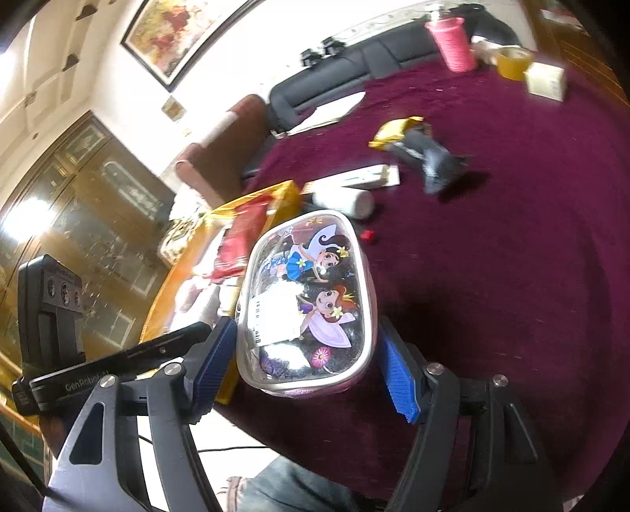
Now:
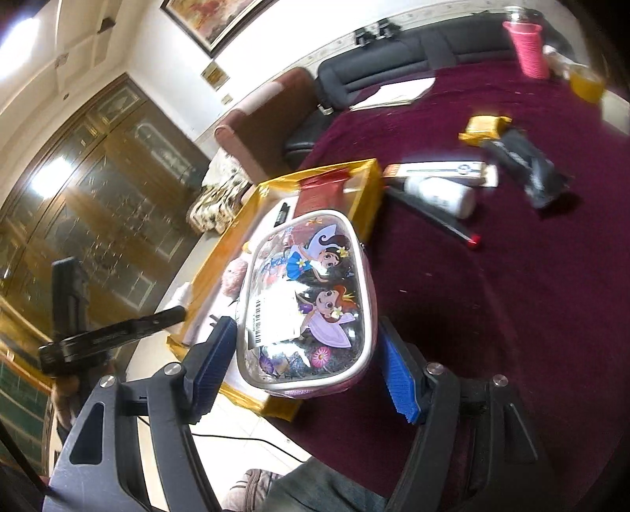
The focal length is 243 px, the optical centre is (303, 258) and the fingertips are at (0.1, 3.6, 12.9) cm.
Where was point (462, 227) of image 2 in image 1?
[359, 226]
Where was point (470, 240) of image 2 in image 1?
[364, 236]
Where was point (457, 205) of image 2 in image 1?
[352, 207]
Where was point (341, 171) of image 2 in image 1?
[265, 195]
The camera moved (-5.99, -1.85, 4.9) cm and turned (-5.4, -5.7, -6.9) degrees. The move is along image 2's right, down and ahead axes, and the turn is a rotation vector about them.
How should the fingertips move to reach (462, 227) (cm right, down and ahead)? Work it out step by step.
In image 1: (359, 226)
Lens distortion: too large to triangulate
Depth ≈ 18.8 cm
Right of the camera ≈ 14.6 cm
Down from the camera ≈ -2.8 cm
From the fingertips = (right, down, depth) − fingertips = (14.6, -2.8, 18.8) − (0.1, 3.6, 12.9) = (14.5, -6.4, 5.9) cm
Between the fingers? no
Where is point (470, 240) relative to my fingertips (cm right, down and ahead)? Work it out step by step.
In image 1: (364, 236)
Lens distortion: too large to triangulate
Depth ≈ 17.7 cm
Right of the camera ≈ 14.8 cm
Down from the camera ≈ -1.6 cm
From the fingertips = (right, down, depth) − fingertips = (14.8, -1.6, 17.7) − (0.1, 3.6, 12.9) = (14.7, -5.2, 4.8) cm
Between the fingers? no
